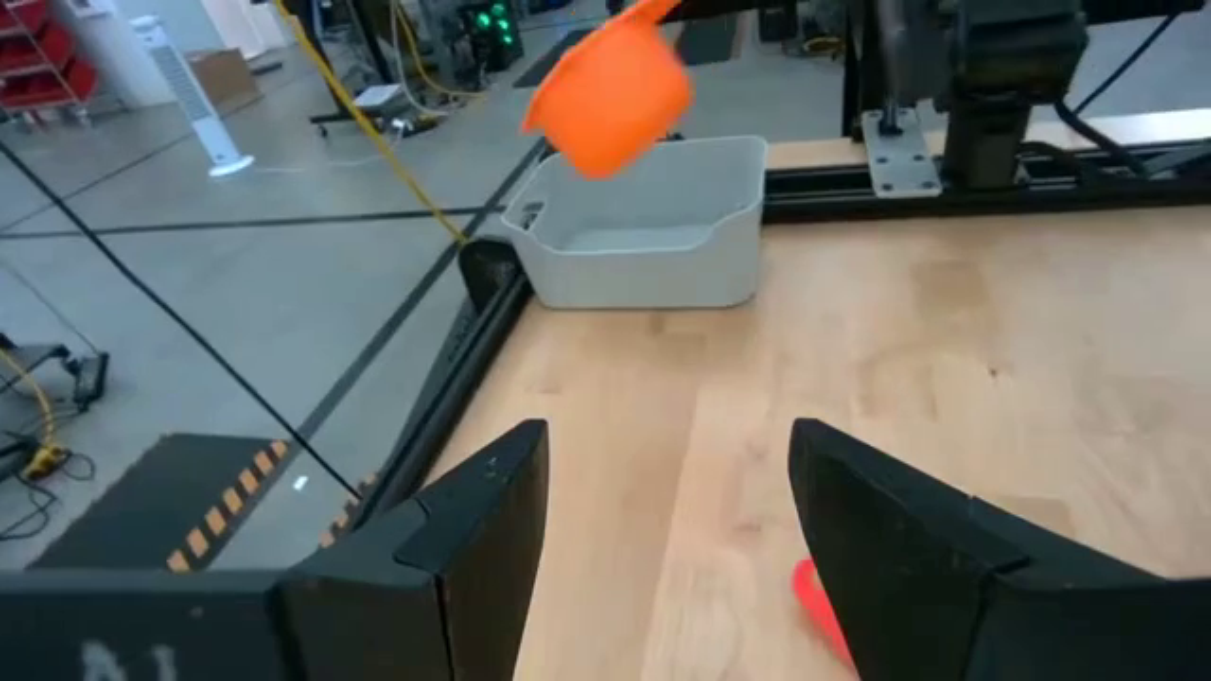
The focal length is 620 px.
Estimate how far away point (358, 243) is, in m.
2.712
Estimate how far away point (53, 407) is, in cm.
209.1
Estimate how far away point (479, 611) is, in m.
0.071
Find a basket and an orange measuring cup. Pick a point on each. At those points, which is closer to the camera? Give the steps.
Basket: pixel (674, 229), depth: about 55.1 cm
Orange measuring cup: pixel (612, 101), depth: about 30.3 cm
Comparison: 30.3 < 55.1
Closer to the camera: orange measuring cup
